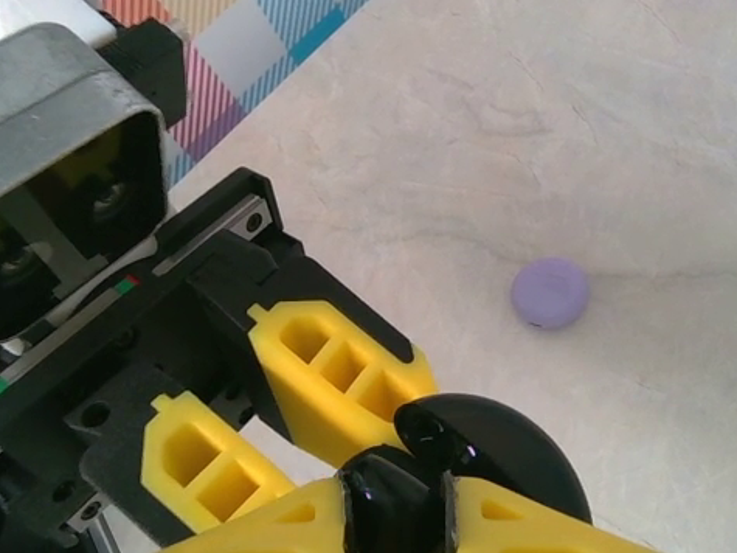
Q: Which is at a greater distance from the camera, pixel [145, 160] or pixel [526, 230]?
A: Pixel [526, 230].
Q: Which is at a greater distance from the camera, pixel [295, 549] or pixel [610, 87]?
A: Pixel [610, 87].
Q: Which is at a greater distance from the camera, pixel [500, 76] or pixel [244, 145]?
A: Pixel [244, 145].
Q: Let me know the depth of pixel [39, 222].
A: About 95 mm.
